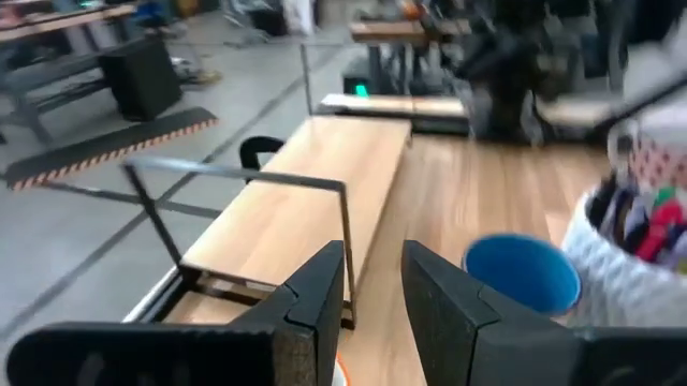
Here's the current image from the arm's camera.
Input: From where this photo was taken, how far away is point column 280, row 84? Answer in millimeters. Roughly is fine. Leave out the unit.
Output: 3736
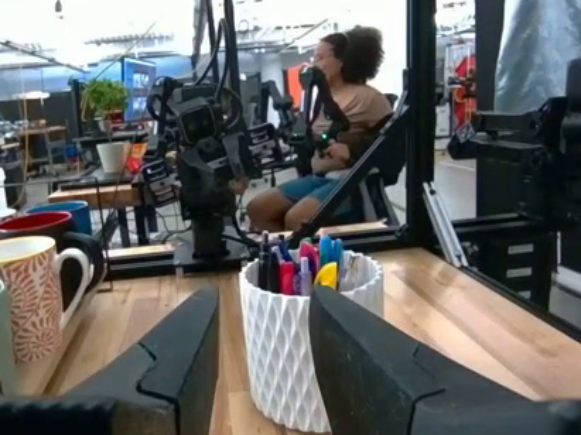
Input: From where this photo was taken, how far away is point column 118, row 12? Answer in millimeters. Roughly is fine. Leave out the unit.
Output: 4318
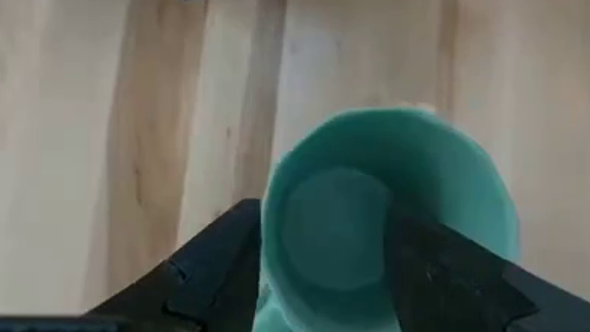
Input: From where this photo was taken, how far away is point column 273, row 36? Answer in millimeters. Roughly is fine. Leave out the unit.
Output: 269
